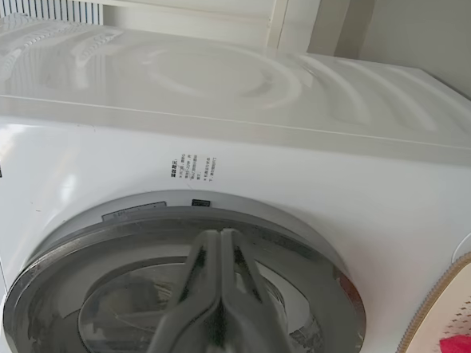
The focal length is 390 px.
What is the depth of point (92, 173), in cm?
41.4
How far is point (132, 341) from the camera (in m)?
0.590
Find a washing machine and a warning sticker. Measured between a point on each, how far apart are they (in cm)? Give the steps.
Washing machine: pixel (78, 142), depth ≈ 39.7 cm
Warning sticker: pixel (192, 168), depth ≈ 40.8 cm
Offset across the image ≈ 11.8 cm
Depth offset = 40.8 − 39.7 = 1.1 cm
Total distance = √(offset across the image² + depth offset²) = √(11.8² + 1.1²) = 11.9 cm
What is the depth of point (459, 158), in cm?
42.7
